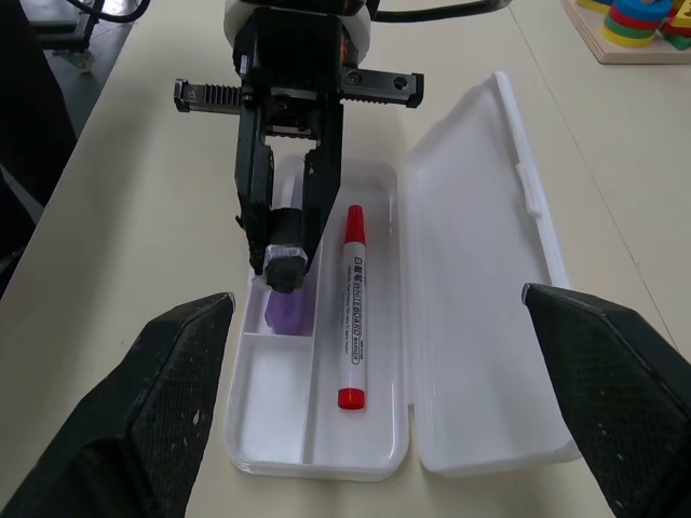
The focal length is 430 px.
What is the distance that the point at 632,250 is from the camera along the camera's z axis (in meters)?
0.289

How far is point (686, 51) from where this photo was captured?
0.413 metres

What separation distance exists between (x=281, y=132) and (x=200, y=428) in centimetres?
15.1

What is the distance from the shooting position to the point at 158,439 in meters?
0.062

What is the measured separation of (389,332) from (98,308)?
0.550ft

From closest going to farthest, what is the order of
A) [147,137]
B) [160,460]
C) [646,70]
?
1. [160,460]
2. [147,137]
3. [646,70]

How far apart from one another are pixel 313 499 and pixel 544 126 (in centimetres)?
33.6

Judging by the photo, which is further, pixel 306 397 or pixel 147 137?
pixel 147 137

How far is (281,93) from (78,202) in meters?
0.192

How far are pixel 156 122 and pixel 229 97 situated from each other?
0.185 meters

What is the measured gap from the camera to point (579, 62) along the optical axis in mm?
419

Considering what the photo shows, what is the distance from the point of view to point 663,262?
28.6cm

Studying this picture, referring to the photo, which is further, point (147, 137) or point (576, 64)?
point (576, 64)

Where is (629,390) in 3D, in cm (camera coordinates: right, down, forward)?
(4.5, 2.0, 6.6)

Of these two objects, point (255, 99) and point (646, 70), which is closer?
point (255, 99)

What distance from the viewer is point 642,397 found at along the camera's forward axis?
6.3 cm

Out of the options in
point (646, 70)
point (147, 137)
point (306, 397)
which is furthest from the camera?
point (646, 70)

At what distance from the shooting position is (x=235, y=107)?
0.615 ft

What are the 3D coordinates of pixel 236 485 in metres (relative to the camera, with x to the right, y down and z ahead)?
(-0.048, 0.104, 0.194)

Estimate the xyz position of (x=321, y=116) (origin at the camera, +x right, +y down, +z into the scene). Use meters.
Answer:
(-0.008, -0.063, 0.184)

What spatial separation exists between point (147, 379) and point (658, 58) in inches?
21.16

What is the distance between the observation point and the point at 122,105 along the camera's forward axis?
1.144 feet

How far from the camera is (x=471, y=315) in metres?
0.192
